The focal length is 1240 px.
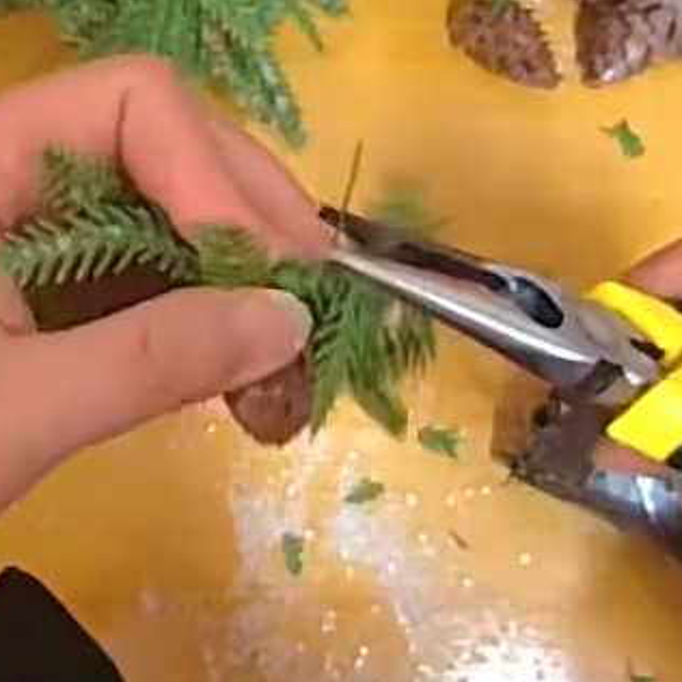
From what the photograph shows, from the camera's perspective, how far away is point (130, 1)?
0.34 meters

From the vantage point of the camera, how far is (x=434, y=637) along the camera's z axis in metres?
0.40

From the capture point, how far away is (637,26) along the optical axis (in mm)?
392

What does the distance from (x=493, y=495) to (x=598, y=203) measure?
100 millimetres

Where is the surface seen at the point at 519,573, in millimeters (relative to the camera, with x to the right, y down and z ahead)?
(56, 74, 401)

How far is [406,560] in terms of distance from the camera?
0.40 metres

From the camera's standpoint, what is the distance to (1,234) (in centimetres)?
20.2

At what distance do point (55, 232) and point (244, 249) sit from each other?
0.107ft

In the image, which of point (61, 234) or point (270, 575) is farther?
point (270, 575)

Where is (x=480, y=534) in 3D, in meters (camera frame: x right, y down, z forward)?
(0.044, 0.061, 0.401)

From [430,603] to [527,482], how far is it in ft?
0.16

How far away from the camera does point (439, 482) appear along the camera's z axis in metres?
0.40

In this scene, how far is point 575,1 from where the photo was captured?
0.41 meters

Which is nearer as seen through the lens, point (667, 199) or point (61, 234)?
point (61, 234)

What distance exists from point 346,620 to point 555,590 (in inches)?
2.65

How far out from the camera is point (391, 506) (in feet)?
1.31

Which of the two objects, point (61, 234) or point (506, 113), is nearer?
point (61, 234)

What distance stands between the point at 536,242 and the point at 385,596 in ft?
0.41

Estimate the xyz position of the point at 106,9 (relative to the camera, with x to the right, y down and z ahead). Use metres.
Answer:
(-0.065, -0.092, 0.338)

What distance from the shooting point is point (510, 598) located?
40.0 cm
